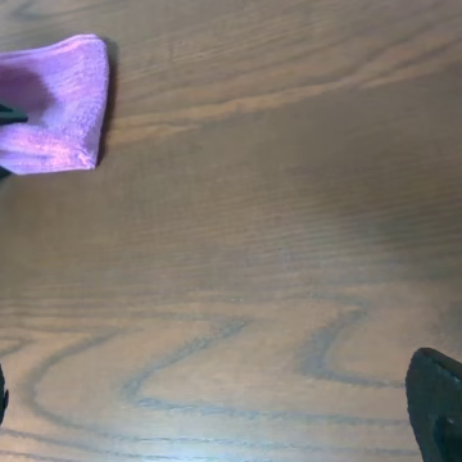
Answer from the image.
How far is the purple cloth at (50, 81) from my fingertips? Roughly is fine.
Approx. 426 mm

